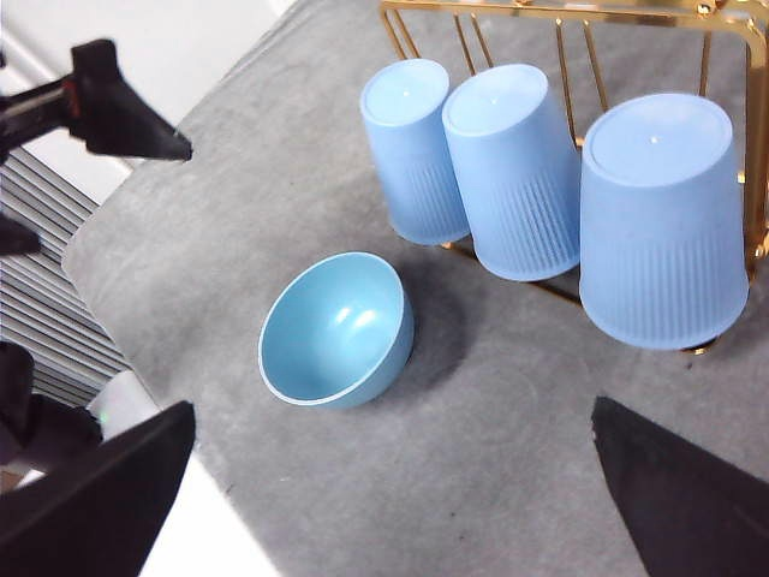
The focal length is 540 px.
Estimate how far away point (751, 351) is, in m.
0.298
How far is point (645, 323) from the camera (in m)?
0.273
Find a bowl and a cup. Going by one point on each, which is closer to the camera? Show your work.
Bowl: at (338, 331), depth ≈ 42.8 cm
Cup: at (401, 101), depth ≈ 32.3 cm
Compare the depths: 32.3 < 42.8
Closer: cup
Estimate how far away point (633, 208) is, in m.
0.226
